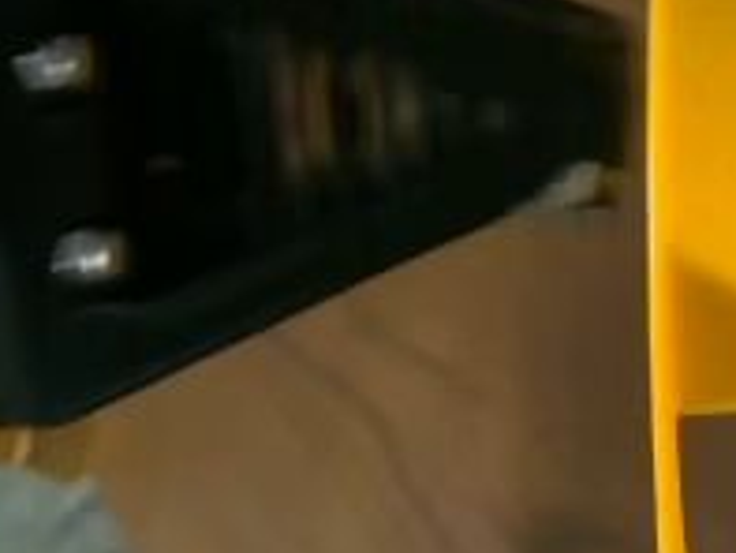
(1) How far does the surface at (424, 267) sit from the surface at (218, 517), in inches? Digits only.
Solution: 9.1
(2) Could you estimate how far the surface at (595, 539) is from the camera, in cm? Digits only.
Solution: 48.4
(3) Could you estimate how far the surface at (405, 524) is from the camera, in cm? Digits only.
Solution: 60.4
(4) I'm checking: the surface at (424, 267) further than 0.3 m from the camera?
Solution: Yes
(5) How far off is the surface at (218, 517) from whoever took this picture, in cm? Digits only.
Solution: 77.5
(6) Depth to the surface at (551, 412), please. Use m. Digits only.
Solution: 0.529
